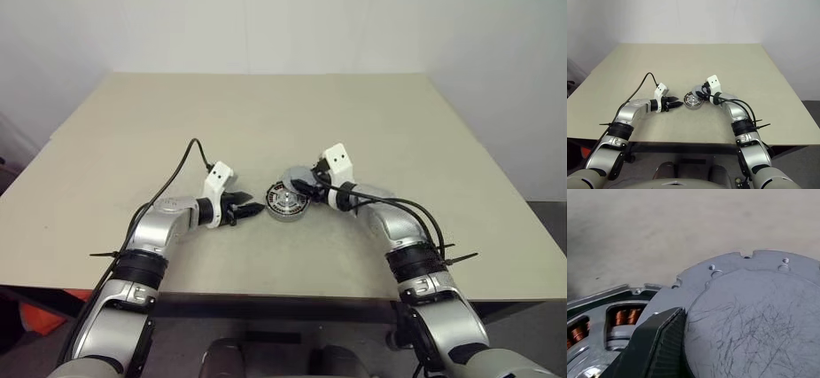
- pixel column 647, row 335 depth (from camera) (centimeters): 7.8
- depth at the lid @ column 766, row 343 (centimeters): 9.0
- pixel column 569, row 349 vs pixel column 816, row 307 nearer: pixel column 816, row 307
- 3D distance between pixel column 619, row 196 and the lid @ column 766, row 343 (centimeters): 17.2
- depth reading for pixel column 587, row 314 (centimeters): 12.6
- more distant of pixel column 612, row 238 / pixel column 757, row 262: pixel column 612, row 238
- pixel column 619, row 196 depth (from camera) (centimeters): 22.1
